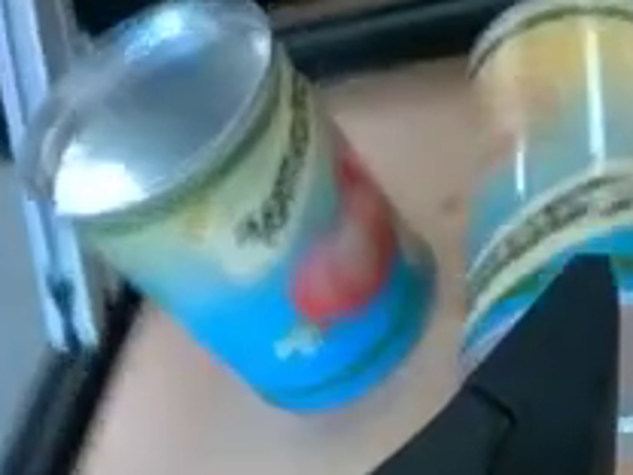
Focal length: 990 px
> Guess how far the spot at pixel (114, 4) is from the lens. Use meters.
0.364 m
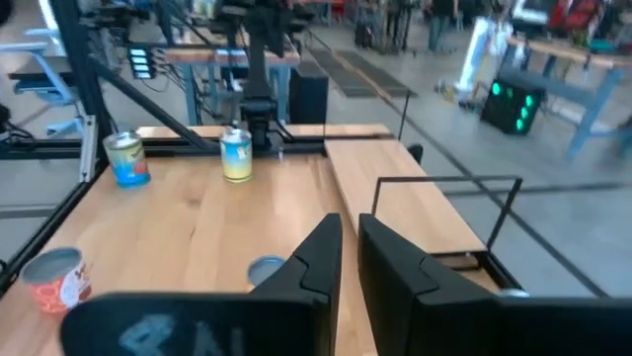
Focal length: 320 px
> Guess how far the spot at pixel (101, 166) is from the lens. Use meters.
0.727 m
